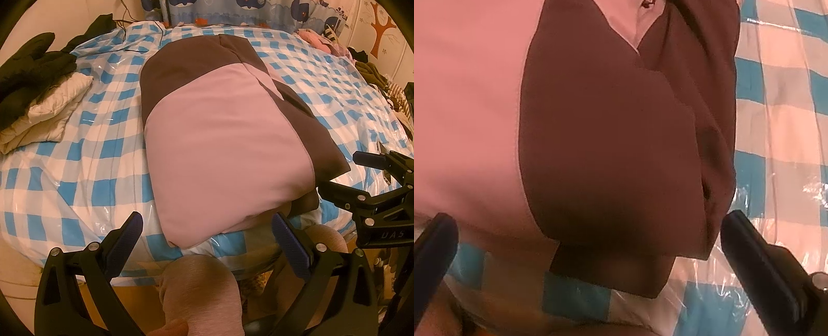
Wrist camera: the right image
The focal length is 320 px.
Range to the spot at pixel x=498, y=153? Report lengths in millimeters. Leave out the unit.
136
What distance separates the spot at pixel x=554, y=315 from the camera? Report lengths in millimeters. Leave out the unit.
249
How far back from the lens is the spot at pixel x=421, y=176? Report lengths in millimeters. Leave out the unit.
148
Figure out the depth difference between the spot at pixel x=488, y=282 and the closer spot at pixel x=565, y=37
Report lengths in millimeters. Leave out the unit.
108
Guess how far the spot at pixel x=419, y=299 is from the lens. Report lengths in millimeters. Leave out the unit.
76
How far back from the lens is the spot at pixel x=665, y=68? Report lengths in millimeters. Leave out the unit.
173
